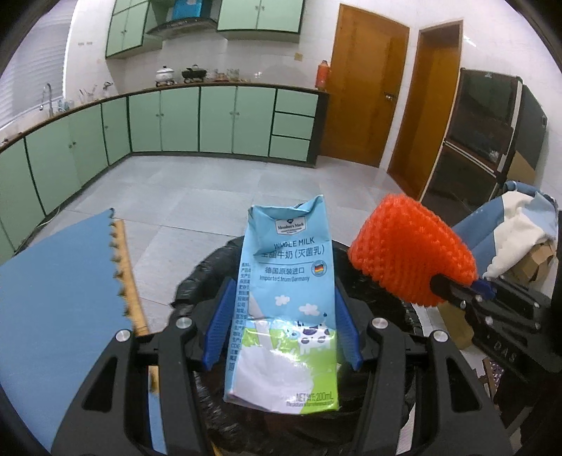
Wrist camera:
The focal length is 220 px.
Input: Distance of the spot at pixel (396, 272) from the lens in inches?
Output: around 5.6 inches
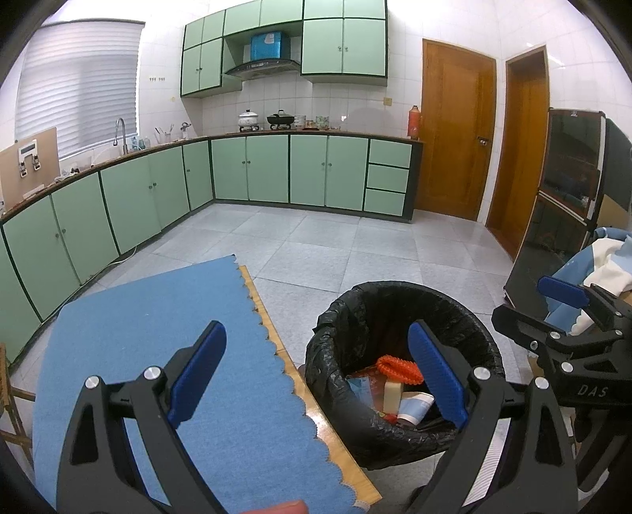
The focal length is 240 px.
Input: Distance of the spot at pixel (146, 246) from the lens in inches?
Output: around 65.5 inches
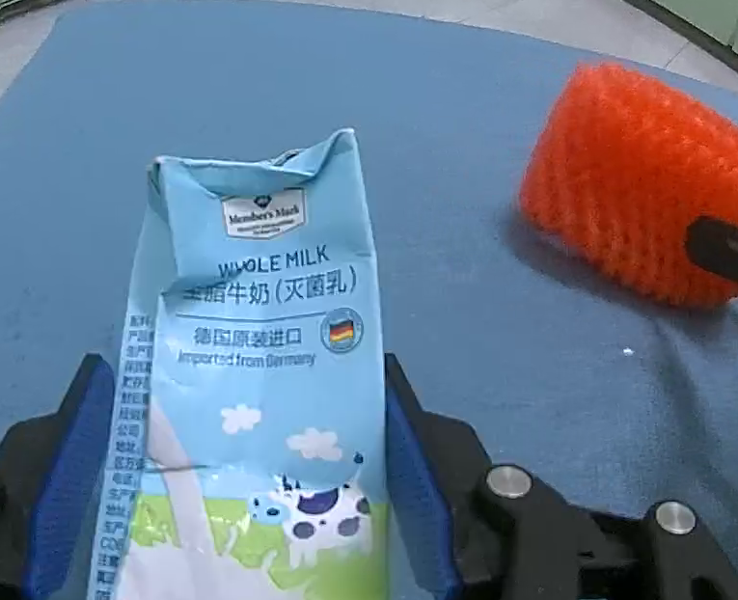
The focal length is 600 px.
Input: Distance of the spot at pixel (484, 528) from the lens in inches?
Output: around 3.1 inches
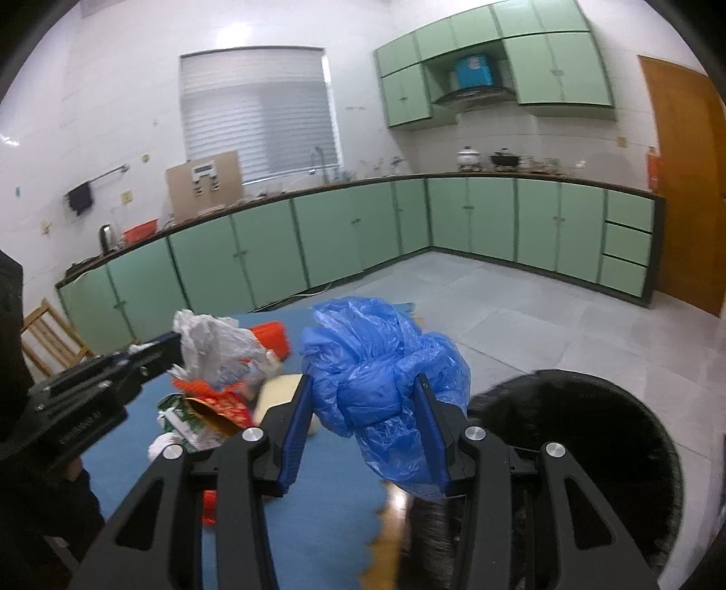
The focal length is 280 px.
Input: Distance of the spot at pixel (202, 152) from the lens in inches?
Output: around 66.3 inches
